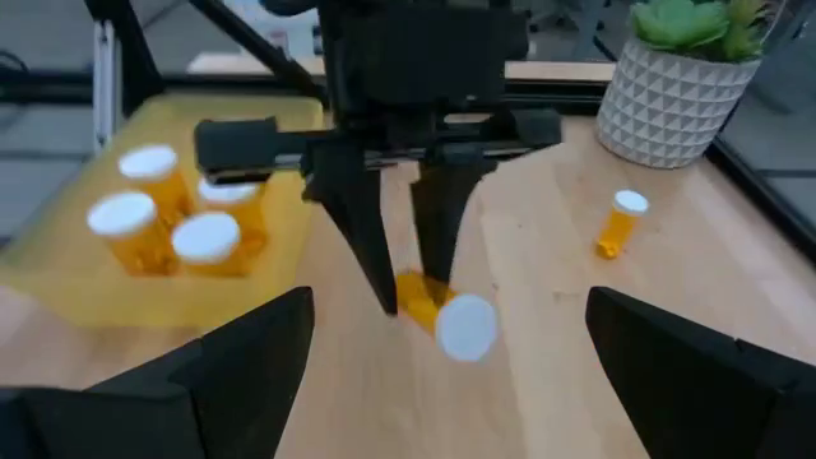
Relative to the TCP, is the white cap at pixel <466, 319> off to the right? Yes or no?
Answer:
yes
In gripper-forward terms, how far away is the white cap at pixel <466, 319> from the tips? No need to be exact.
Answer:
Looks like 5 cm.
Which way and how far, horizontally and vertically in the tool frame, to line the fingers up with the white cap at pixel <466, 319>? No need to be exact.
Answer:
Shift 1 cm to the right and 4 cm down.
